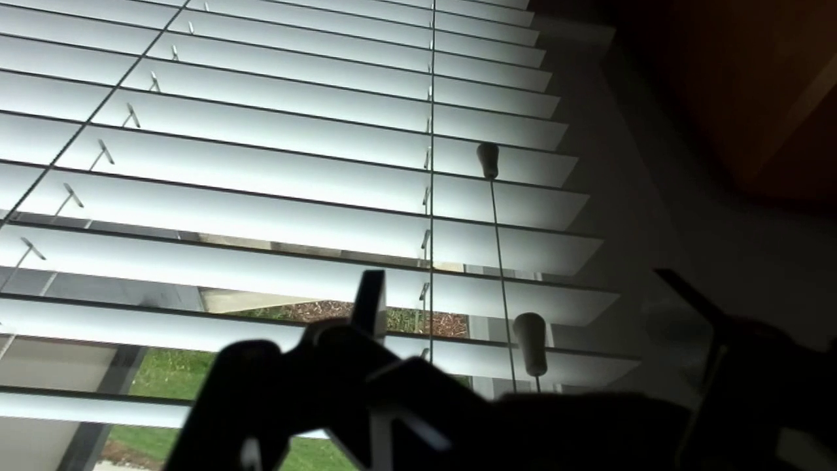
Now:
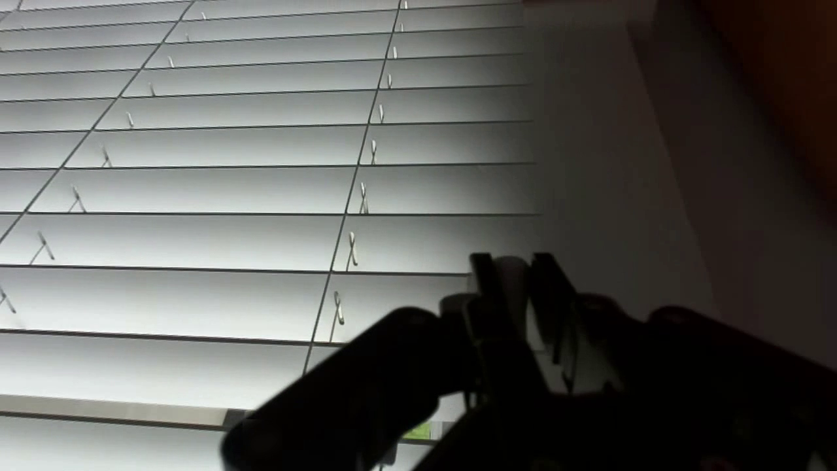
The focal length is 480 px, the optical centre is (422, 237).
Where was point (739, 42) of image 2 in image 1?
[669, 76]
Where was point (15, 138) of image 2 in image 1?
[87, 18]
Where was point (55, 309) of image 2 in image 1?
[177, 163]
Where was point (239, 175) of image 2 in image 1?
[323, 89]
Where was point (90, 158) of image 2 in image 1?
[174, 50]
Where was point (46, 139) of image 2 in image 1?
[122, 25]
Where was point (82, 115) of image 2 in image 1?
[155, 13]
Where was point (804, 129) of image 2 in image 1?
[715, 140]
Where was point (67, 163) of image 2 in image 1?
[150, 50]
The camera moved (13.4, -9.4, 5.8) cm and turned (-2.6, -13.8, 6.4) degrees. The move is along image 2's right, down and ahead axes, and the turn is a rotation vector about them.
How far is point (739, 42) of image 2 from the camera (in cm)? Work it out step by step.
Match in image 1: (669, 76)
Lens distortion: small
Corrected for the turn = (669, 76) rotated by (2.6, 13.8, -6.4) degrees = (820, -19)
Shift in x = 820 − 739 = 81 px
Pixels from centre = 820 − 422 = 398 px
Depth = (focal length × move right − pixels from centre × move ahead) / shift = (480 × 13.4 − 398 × 5.8) / 81 = (6432 − 2308.4) / 81 = 4123.6 / 81 = 50.9 cm
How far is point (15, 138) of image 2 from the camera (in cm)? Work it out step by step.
Match in image 1: (87, 18)
Lens distortion: small
Corrected for the turn = (87, 18) rotated by (2.6, 13.8, -6.4) degrees = (212, 50)
Shift in x = 212 − 15 = 197 px
Pixels from centre = 212 − 422 = -210 px
Depth = (focal length × move right − pixels from centre × move ahead) / shift = (480 × 13.4 − (-210) × 5.8) / 197 = (6432 − (-1218)) / 197 = 7650 / 197 = 38.8 cm
